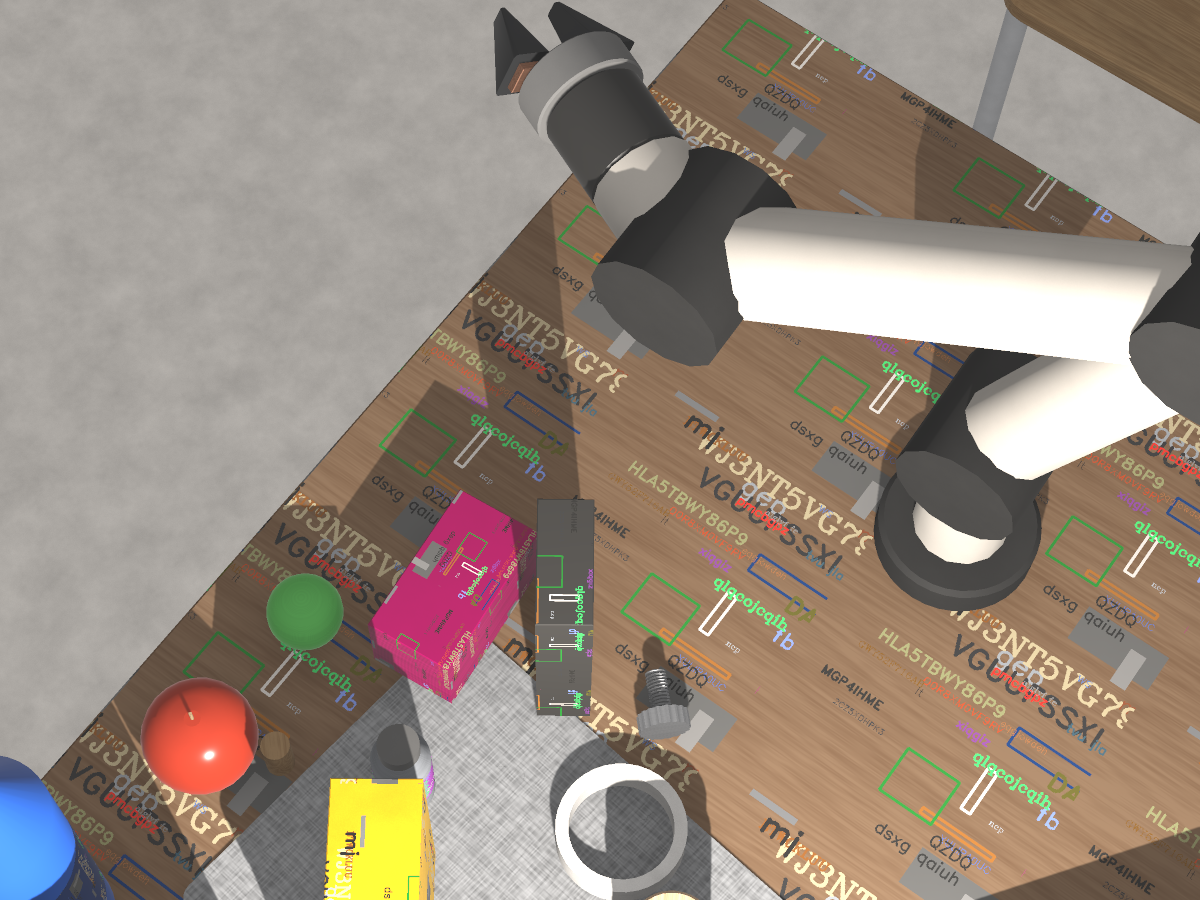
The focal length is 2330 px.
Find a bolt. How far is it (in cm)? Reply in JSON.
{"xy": [661, 710], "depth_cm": 169.1}
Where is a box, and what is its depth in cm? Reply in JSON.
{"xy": [564, 606], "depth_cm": 156.4}
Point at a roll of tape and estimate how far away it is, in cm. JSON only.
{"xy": [636, 781], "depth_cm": 168.6}
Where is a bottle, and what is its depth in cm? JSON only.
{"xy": [403, 757], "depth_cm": 160.9}
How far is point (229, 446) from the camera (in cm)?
284.9
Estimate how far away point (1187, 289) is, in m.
1.313
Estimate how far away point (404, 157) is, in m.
3.032
